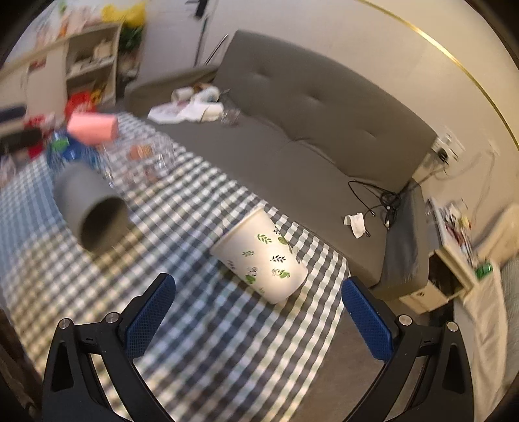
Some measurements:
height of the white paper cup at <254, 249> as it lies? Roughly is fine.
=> I'd say 7 centimeters.
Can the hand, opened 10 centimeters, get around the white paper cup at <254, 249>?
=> yes
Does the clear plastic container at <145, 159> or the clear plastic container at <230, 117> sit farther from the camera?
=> The clear plastic container at <230, 117>, I'd say.
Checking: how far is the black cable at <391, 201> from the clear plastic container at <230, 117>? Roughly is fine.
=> The distance is about 84 centimeters.
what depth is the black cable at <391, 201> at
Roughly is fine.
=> I'd estimate 81 centimeters.
